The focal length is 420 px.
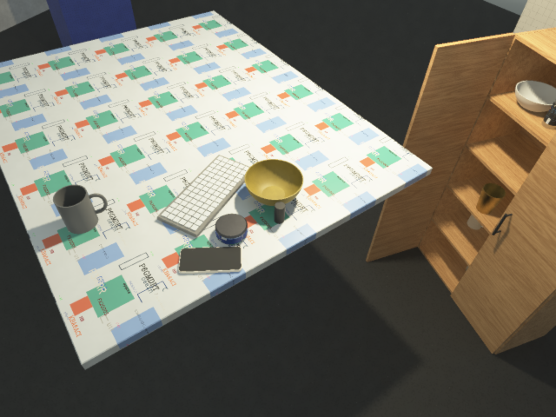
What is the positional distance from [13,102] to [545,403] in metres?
2.362

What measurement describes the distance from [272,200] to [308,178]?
20.1 cm

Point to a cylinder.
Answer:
[279, 212]

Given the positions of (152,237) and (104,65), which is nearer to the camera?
(152,237)

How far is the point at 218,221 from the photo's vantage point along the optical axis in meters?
1.094

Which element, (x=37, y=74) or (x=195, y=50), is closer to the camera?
(x=37, y=74)

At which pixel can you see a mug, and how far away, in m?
(79, 213), 1.046 m

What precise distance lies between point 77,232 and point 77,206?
0.306 ft

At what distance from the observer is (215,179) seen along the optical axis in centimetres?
122.9

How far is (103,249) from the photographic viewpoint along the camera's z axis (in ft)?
3.484

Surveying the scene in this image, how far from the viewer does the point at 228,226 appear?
1084mm

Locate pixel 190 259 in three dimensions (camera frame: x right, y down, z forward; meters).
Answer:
(-0.217, 0.126, 1.042)

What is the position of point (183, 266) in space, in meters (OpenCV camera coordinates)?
(-0.231, 0.142, 1.027)

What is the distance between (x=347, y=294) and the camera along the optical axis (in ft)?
6.704

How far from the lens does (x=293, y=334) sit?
1.892 m

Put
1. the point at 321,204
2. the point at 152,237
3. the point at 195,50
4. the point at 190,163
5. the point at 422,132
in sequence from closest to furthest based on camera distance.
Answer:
the point at 152,237
the point at 321,204
the point at 190,163
the point at 422,132
the point at 195,50

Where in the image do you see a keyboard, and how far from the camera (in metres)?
(205, 196), 1.177 metres

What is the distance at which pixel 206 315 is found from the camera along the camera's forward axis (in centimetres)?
193.8

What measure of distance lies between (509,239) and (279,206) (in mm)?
1030

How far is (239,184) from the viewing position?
122.0 cm

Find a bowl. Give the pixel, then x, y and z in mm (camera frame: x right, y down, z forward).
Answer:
[274,181], at (-12, -81, 1241)
